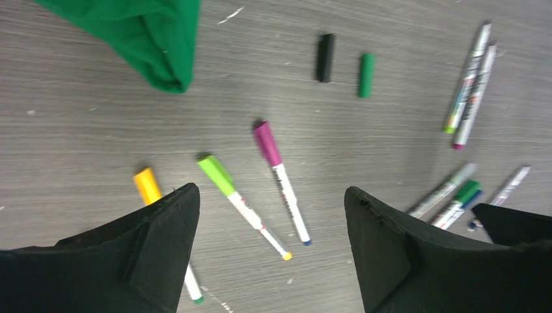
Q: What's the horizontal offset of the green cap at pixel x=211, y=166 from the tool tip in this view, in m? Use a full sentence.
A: In the left-right direction, the green cap at pixel x=211, y=166 is displaced from the claw by 0.052 m left.
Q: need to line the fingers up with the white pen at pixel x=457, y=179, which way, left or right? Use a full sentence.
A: Horizontally, the white pen at pixel x=457, y=179 is offset from the gripper to the right.
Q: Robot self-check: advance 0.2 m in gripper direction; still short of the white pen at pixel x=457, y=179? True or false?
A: false
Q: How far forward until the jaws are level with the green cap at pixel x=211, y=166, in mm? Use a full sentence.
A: Depth-wise, along the approach, the green cap at pixel x=211, y=166 lies in front of the fingers by 66 mm.
